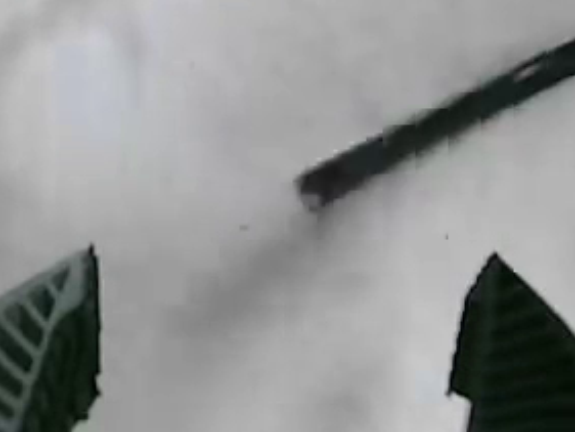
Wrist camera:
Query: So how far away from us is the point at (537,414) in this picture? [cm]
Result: 10.4
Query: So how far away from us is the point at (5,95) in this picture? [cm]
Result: 15.8
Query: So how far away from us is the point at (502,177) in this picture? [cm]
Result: 14.7
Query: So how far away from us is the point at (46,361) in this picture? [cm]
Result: 10.3
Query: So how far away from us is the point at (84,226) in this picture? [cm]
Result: 15.6
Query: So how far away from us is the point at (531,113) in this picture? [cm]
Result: 14.6
